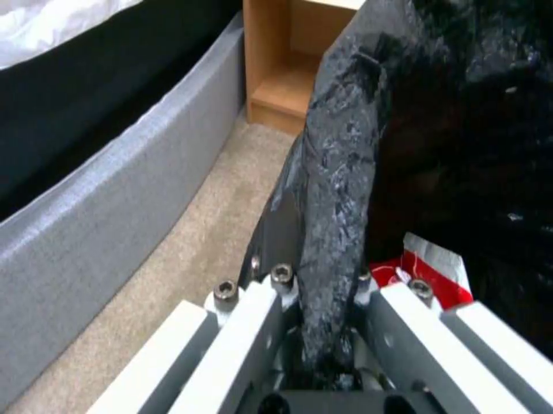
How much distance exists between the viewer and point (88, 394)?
0.42 m

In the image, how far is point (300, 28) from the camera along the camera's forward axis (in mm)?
930

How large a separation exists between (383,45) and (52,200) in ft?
1.49

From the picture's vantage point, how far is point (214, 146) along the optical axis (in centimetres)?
70.2

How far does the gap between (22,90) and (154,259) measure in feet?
0.95

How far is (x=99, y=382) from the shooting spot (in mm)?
429

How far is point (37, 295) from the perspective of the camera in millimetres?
390

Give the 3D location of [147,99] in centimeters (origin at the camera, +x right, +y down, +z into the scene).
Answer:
(-23.9, -14.9, 52.5)

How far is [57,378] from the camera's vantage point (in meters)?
0.43

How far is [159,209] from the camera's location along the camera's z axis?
1.798 feet

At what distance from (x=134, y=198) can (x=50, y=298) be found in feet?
0.53

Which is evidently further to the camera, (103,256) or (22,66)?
(103,256)

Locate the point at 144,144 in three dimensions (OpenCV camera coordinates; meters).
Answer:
(-0.224, -0.078, 0.480)

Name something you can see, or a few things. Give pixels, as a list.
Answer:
- black liner (337, 230)

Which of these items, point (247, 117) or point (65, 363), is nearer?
point (65, 363)

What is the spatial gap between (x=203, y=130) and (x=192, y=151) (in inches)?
2.01

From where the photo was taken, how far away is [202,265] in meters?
0.55

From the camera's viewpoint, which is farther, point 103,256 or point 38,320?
point 103,256
